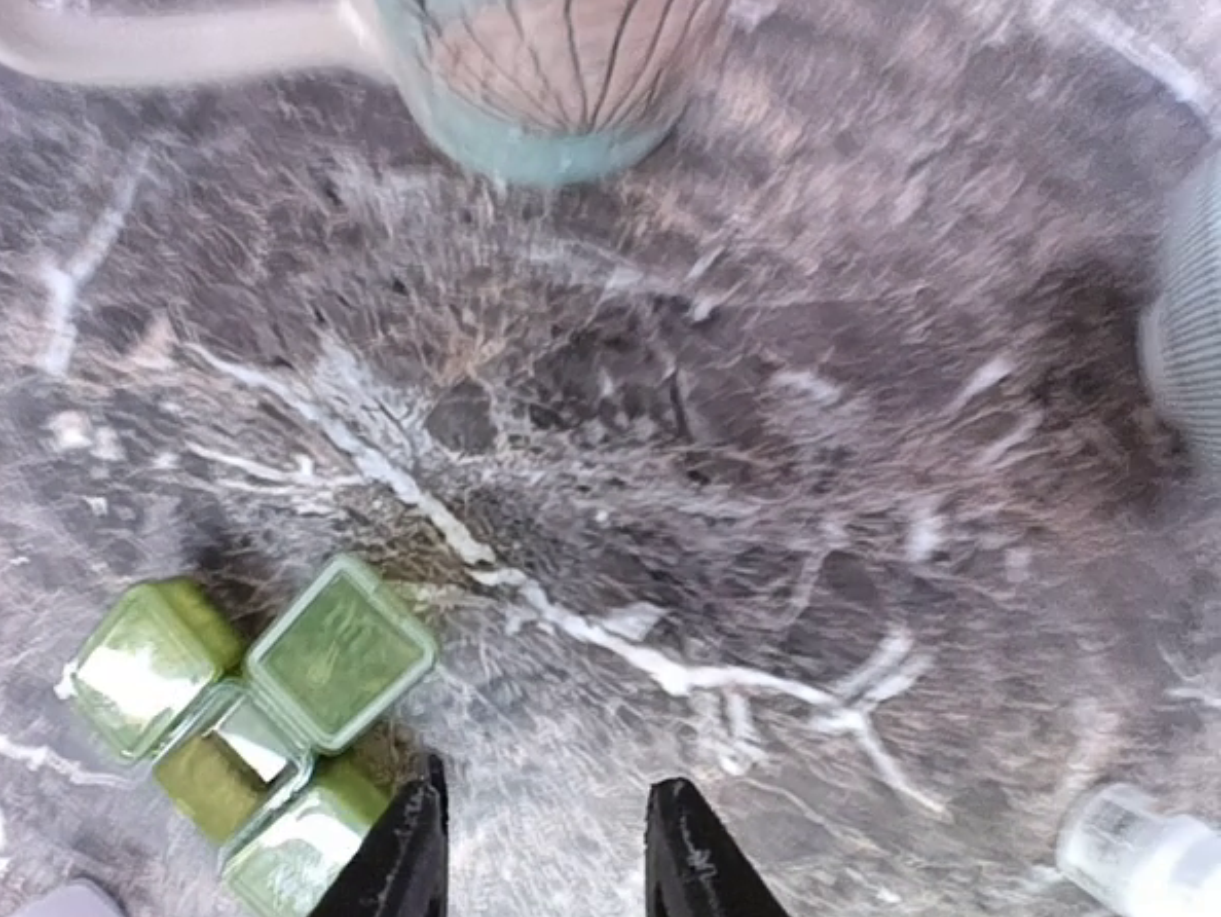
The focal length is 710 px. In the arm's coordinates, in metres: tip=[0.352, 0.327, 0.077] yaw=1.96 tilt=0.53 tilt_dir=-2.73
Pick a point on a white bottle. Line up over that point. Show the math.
White bottle: pixel (77, 915)
Where the gripper would land: (551, 702)
Gap right in the image ~ -0.136 m
Gap up in the image ~ -0.075 m
Image right, in the arm's axes = (cos(yaw), sin(yaw)) = (cos(1.96), sin(1.96)) = (-0.379, 0.925)
Image up, in the arm's axes = (-sin(yaw), cos(yaw)) = (-0.925, -0.379)
Move = gap right * image right + gap up * image up = -0.136 * (-0.379, 0.925) + (-0.075) * (-0.925, -0.379) = (0.121, -0.097) m
Goal = tip + move = (0.352, 0.327) + (0.121, -0.097) = (0.473, 0.230) m
Distance to move = sqrt(0.121**2 + (-0.097)**2) = 0.155 m
Lined up to begin with (within 0.02 m)? 0.155 >= 0.02, so no
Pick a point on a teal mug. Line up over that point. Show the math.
Teal mug: pixel (547, 70)
Where the gripper would land: (551, 702)
Gap right in the image ~ 0.001 m
Gap up in the image ~ 0.116 m
Image right, in the arm's axes = (cos(yaw), sin(yaw)) = (cos(1.96), sin(1.96)) = (-0.379, 0.925)
Image up, in the arm's axes = (-sin(yaw), cos(yaw)) = (-0.925, -0.379)
Move = gap right * image right + gap up * image up = 0.001 * (-0.379, 0.925) + 0.116 * (-0.925, -0.379) = (-0.108, -0.043) m
Goal = tip + move = (0.352, 0.327) + (-0.108, -0.043) = (0.244, 0.284) m
Distance to move = sqrt((-0.108)**2 + (-0.043)**2) = 0.116 m
Lined up to begin with (within 0.02 m)? 0.116 >= 0.02, so no
